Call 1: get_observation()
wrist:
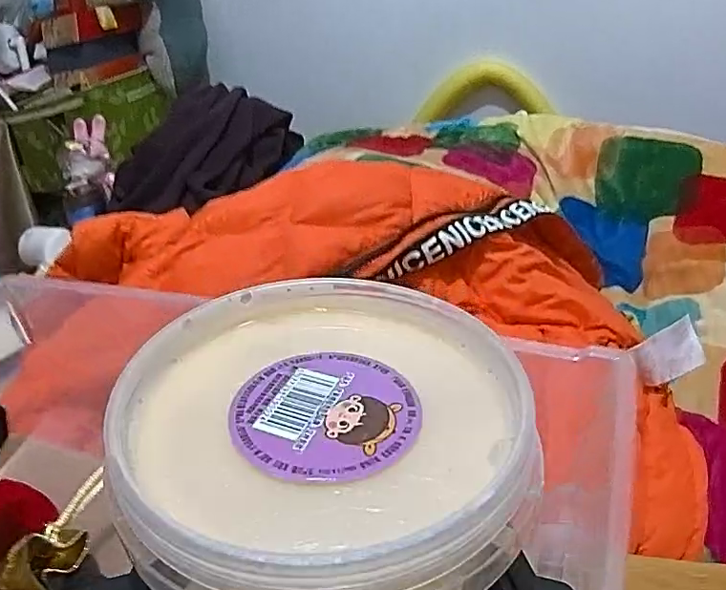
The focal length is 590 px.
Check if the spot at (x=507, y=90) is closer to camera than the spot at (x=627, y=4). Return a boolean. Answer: False
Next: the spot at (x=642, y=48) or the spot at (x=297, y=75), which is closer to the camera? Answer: spot at (x=642, y=48)
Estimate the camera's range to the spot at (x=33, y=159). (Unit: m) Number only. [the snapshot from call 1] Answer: 1.62
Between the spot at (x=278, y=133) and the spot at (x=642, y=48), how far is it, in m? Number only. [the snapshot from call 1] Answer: 1.02
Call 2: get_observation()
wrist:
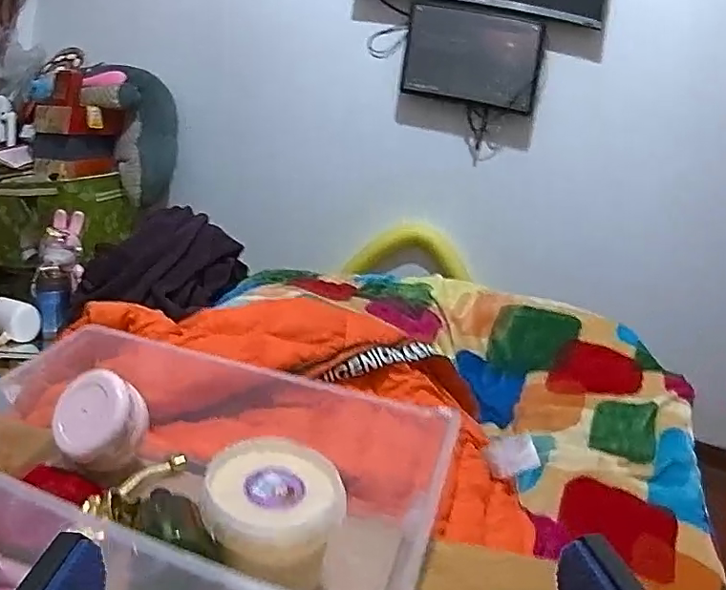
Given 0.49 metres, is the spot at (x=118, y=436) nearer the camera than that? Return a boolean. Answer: True
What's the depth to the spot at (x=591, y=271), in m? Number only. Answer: 1.77
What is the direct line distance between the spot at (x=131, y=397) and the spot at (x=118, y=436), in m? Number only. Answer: 0.03
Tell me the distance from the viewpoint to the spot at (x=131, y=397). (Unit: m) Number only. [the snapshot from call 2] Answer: 0.33
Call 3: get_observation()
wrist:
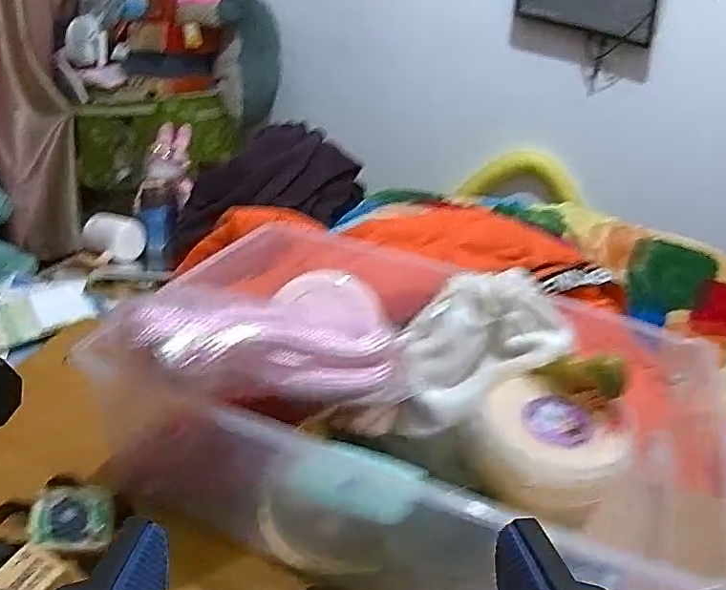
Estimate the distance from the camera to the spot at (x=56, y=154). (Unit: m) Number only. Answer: 1.73
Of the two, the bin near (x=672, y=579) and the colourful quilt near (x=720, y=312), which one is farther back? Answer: colourful quilt
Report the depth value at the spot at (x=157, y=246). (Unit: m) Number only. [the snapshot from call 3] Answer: 1.15
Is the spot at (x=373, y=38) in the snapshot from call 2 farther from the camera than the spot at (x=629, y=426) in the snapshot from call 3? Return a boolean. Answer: True
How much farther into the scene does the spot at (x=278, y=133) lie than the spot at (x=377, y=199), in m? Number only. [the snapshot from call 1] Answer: 0.76
